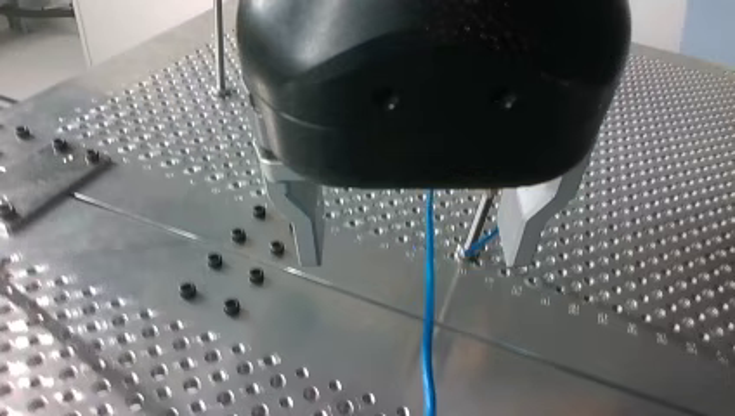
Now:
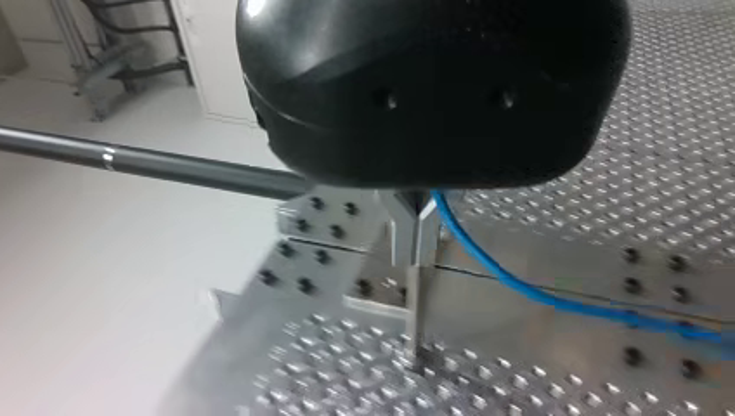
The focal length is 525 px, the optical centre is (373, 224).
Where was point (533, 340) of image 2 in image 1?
[104, 266]
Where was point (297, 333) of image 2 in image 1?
out of view
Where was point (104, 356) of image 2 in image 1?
out of view
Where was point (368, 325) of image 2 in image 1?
out of view
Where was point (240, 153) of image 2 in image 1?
hidden
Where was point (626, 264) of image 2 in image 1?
[250, 217]
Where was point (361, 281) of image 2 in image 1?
out of view
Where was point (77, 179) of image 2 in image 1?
out of view
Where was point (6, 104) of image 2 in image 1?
out of view
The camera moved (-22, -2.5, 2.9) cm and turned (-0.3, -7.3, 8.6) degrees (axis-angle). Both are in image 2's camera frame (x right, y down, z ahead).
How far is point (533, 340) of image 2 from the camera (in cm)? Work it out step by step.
Match in image 1: (104, 266)
Lens distortion: small
Corrected for the turn = (104, 266) rotated by (0.3, 7.3, -8.6) degrees = (192, 294)
Disparity in x = 192 - 533 = -341 px
Pixels from centre = 192 - 373 = -181 px
Depth = (focal length * move right - pixels from centre * move ahead) / disparity = (525 * (-22) - (-181) * 2.9) / (-341) = (-11550 - (-524.9)) / (-341) = -11025.1 / (-341) = 32.3 cm
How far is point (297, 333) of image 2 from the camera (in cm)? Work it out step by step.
Match in image 1: out of view, so can't triangulate
Depth ~ 33.8 cm
